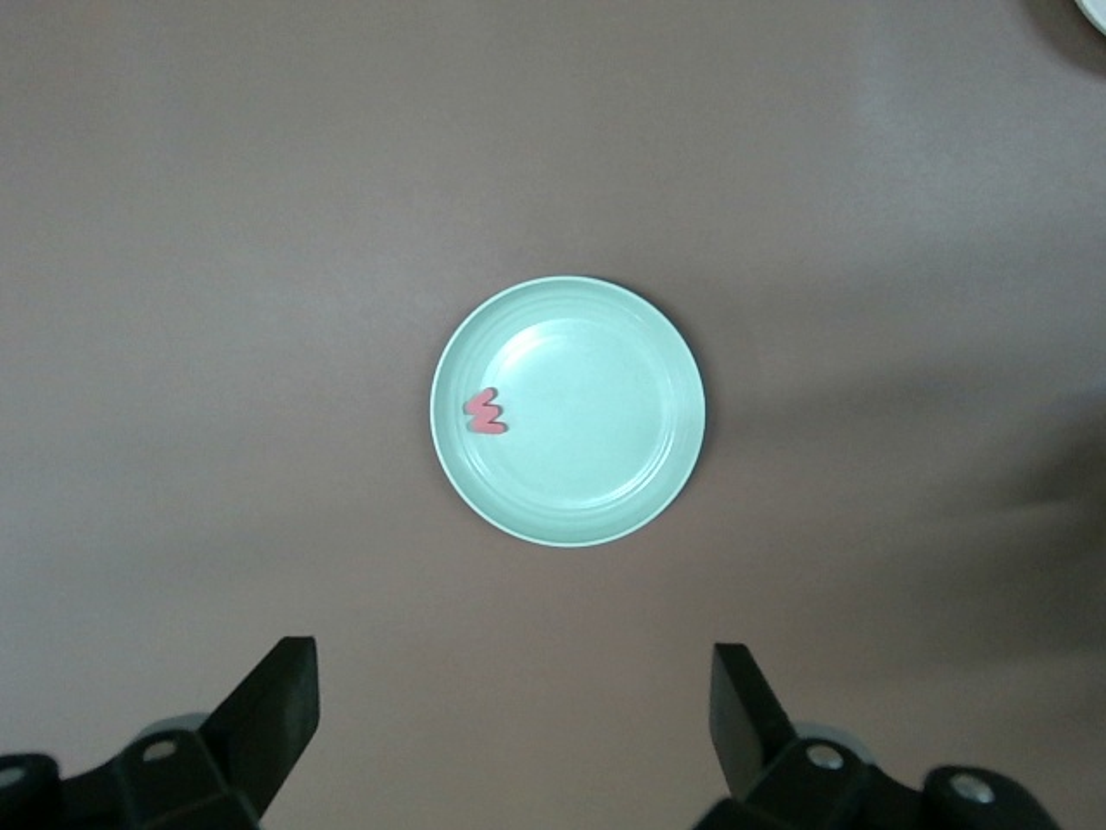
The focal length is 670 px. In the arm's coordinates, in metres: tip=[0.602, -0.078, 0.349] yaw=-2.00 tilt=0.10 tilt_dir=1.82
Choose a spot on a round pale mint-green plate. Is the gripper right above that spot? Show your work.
Round pale mint-green plate: at (578, 445)
Where the gripper would land: (581, 434)
Offset right in the image ≈ -0.003 m
Offset up in the image ≈ -0.009 m
Image right, in the arm's axes = (cos(yaw), sin(yaw)) = (cos(-2.00), sin(-2.00)) = (-0.416, -0.909)
Image up, in the arm's axes = (-sin(yaw), cos(yaw)) = (0.909, -0.416)
Move = offset right * image right + offset up * image up = -0.003 * (-0.416, -0.909) + (-0.009) * (0.909, -0.416) = (-0.007, 0.006) m
Goal = tip + move = (0.602, -0.078) + (-0.007, 0.006) = (0.595, -0.072) m
Distance to move = sqrt((-0.007)^2 + 0.006^2) = 0.009 m
Lined up (within 0.02 m)? 0.009 < 0.02, so yes
